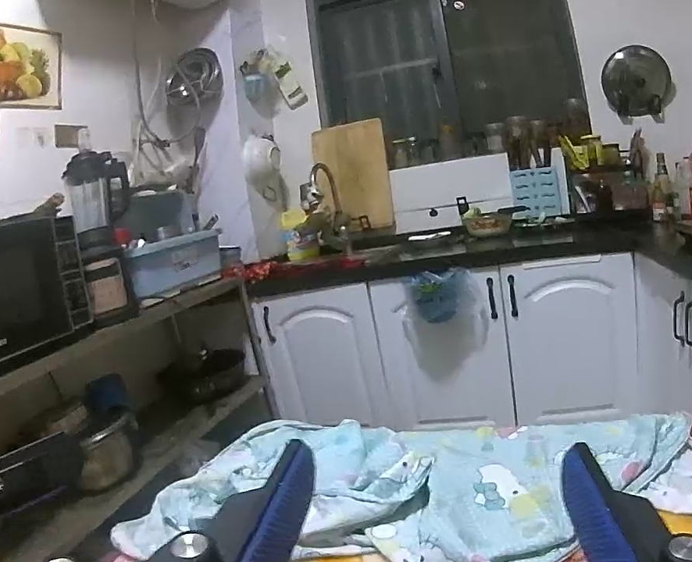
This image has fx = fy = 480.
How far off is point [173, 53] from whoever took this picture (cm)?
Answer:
181.8cm
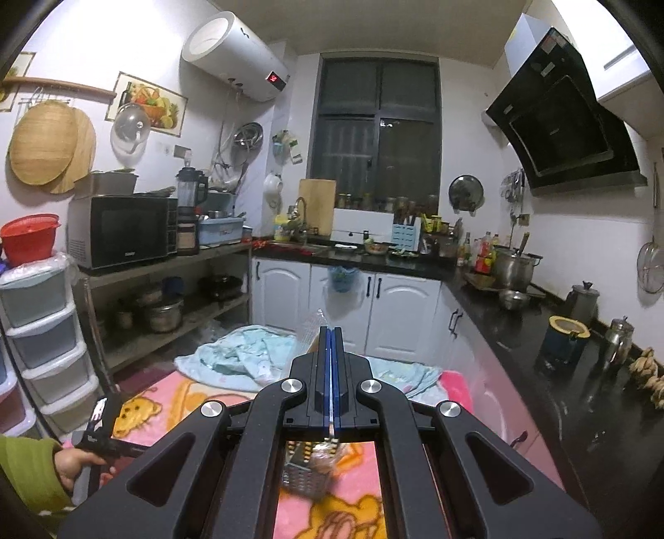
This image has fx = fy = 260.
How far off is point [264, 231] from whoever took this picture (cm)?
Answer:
201.6cm
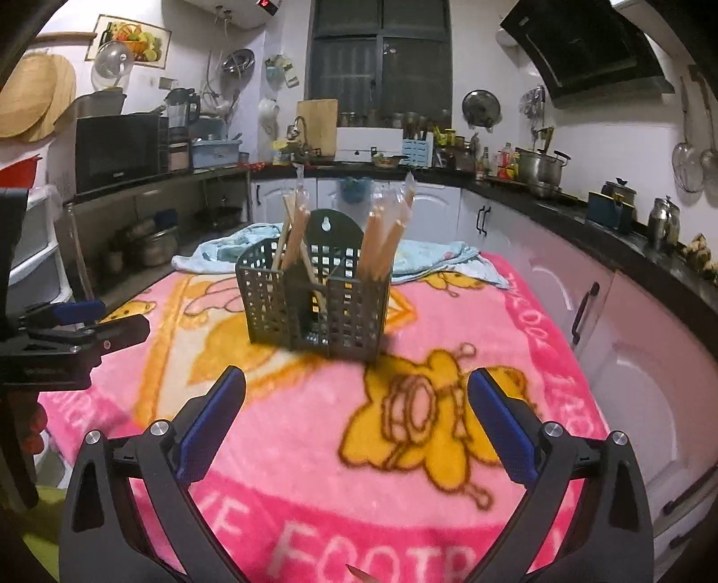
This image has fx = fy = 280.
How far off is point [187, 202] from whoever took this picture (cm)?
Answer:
141.2cm
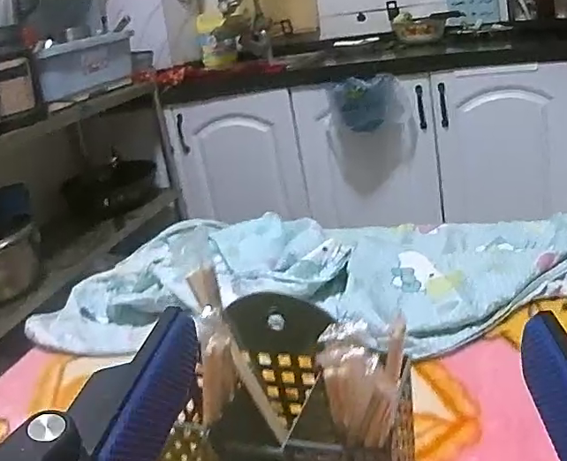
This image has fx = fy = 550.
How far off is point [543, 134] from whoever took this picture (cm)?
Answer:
137.4cm
